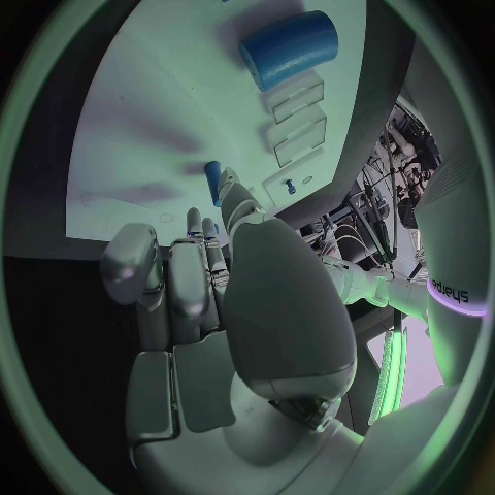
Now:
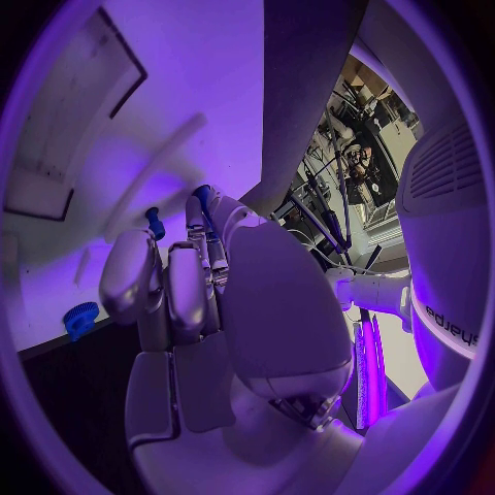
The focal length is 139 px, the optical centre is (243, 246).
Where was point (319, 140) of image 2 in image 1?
[380, 152]
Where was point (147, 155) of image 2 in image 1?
[301, 157]
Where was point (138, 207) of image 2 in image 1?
[286, 177]
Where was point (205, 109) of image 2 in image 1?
[324, 146]
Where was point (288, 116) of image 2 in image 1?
[354, 148]
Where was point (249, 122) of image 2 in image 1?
[336, 151]
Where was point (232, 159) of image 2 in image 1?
[325, 167]
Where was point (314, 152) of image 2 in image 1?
[374, 163]
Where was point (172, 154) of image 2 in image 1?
[309, 160]
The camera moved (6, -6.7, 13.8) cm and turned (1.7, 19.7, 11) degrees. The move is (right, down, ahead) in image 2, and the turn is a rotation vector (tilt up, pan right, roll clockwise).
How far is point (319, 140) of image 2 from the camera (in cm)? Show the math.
Same point in image 1: (380, 152)
Lens distortion: too large to triangulate
Depth by eye ≈ 198.9 cm
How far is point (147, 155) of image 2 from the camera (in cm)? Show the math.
Same point in image 1: (301, 157)
Lens distortion: too large to triangulate
Depth by eye ≈ 6.8 cm
